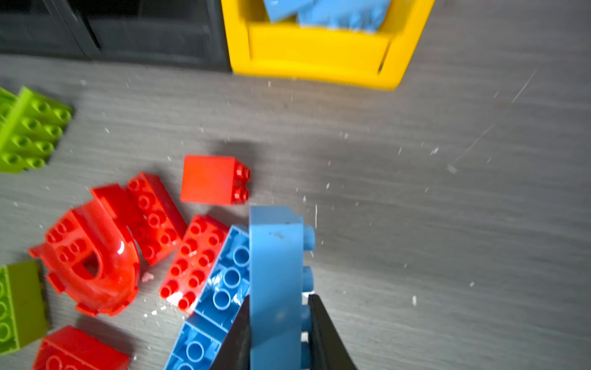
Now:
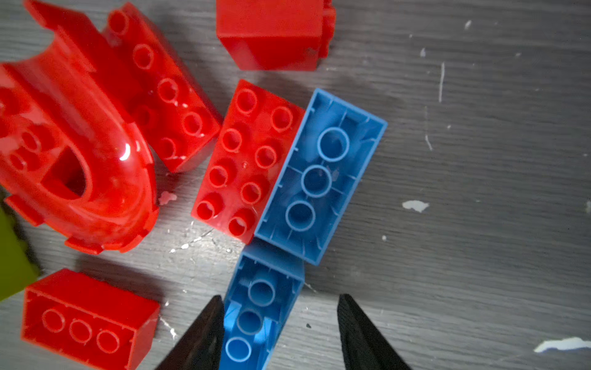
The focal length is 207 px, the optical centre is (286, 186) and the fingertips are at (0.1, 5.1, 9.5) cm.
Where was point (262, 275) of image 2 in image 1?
[196, 338]
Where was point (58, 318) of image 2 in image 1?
[57, 363]
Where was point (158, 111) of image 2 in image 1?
[147, 230]
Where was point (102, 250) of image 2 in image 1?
[97, 313]
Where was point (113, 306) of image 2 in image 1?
[96, 357]
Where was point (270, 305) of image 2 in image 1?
[200, 361]
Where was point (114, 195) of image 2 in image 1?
[114, 276]
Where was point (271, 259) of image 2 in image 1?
[203, 327]
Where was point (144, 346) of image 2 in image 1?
out of view
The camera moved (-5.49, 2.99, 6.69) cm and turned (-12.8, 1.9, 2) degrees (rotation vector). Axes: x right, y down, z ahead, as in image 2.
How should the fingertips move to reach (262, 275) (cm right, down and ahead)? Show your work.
Same point in image 1: (196, 338)
Lens distortion: small
Corrected for the turn = (196, 338) rotated by (12.8, -1.9, -2) degrees = (204, 280)
Shift in x = 204 - 262 = -58 px
Pixels from centre = 204 - 286 = -82 px
Depth = (focal length * move right - pixels from centre * move ahead) / shift = (207 * (-5.49) - (-82) * 6.69) / (-58) = (-1136.43 - (-548.58)) / (-58) = -587.85 / (-58) = 10.1 cm
Right of the camera ≈ -1.2 cm
Down from the camera ≈ 4.1 cm
From the fingertips = (right, down, depth) - fingertips = (-1.2, 4.1, 10.1) - (0.1, 5.1, 9.5) = (-1.3, -1.0, 0.6) cm
Would the fingertips close on that exact spot? maybe
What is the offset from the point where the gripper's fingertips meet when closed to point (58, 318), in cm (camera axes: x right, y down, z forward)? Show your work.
Same point in image 1: (57, 363)
Lens distortion: small, but non-square pixels can throw off triangulation
Depth by eye ≈ 11.5 cm
Right of the camera ≈ -12.7 cm
Down from the camera ≈ 6.8 cm
From the fingertips = (right, down, depth) - fingertips = (-12.7, 6.8, 11.5) - (0.1, 5.1, 9.5) = (-12.8, 1.7, 2.0) cm
Would the fingertips close on that exact spot? no
